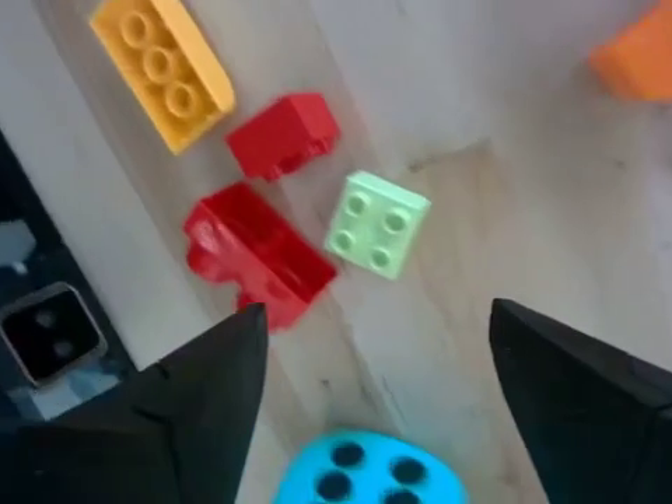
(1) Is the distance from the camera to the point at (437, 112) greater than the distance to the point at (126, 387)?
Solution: Yes
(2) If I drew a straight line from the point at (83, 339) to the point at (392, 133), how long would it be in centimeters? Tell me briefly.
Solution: Looks like 20 centimeters.
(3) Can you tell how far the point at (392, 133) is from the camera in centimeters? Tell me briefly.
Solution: About 18 centimeters.
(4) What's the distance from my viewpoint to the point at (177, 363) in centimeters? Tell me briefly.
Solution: Approximately 7 centimeters.
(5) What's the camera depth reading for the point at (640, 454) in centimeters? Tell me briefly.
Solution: It's 6 centimeters away.
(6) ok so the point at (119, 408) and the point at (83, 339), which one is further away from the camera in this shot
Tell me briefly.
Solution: Looks like the point at (83, 339).
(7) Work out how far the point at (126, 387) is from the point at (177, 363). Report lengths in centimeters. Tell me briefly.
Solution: ~1 centimeter
